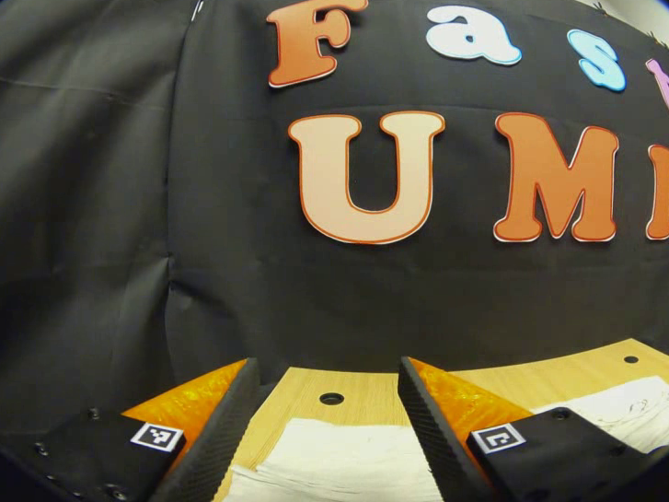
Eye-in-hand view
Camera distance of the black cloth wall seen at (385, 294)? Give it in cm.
69.4 cm, roughly.

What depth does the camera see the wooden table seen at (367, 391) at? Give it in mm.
Somewhere near 606 mm.

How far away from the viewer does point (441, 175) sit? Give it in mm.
Estimated at 636 mm.

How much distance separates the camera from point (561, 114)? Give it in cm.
Looks like 54.2 cm.

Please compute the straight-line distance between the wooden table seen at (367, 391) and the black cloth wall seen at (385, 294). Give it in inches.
It's about 10.5 in.

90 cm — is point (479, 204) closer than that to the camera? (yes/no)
Yes.

